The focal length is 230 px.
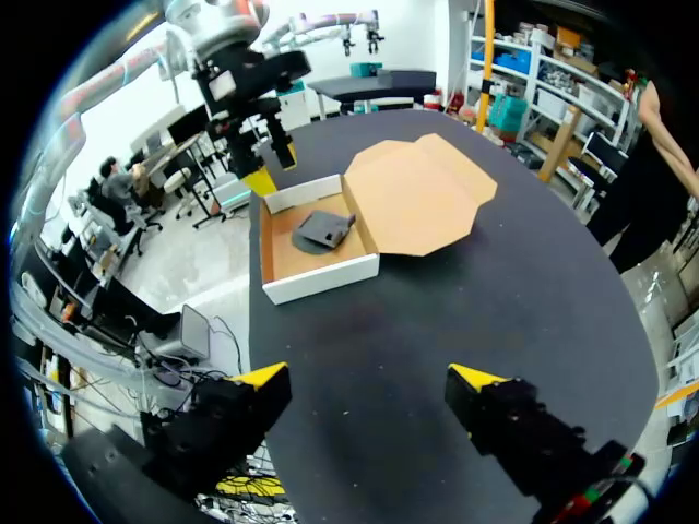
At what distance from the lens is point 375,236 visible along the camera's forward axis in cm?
28.4

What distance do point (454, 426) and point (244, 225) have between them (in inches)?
70.61

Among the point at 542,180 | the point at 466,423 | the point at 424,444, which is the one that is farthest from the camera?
the point at 542,180

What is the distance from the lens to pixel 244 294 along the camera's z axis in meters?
1.174

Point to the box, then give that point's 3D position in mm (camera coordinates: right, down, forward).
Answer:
[317,272], at (-55, -8, 260)

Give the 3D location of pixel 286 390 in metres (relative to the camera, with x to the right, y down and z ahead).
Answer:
(-0.038, 0.054, 0.097)

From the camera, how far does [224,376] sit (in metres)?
0.841

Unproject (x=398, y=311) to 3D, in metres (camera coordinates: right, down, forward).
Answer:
(0.040, 0.039, 0.273)

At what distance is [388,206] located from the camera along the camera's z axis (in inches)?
11.82

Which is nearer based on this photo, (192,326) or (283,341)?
(283,341)

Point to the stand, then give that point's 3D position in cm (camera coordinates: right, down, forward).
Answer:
(323, 230), at (-6.0, -7.1, 32.6)

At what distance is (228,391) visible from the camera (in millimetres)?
68

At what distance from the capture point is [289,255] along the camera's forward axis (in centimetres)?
33.0

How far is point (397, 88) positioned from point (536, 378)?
1543mm

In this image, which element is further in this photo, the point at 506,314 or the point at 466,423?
the point at 506,314

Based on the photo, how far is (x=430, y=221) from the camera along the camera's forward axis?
26.4 cm

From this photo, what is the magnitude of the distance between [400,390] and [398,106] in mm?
3770

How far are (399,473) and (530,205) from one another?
0.515m

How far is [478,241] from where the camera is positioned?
12.79 inches
